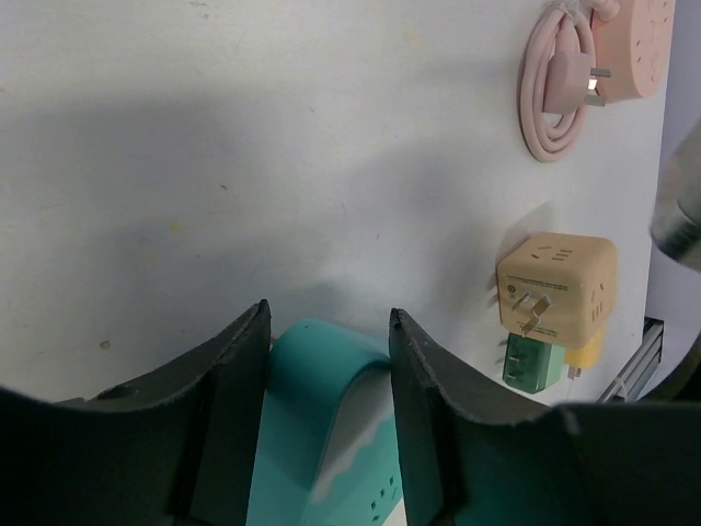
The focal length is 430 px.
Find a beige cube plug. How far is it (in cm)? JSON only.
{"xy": [559, 279], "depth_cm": 25.6}
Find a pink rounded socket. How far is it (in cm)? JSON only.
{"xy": [633, 43], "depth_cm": 31.5}
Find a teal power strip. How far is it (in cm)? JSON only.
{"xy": [326, 457], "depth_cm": 13.4}
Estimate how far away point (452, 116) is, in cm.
23.3
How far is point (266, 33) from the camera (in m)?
0.154
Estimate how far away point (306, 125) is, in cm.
17.1
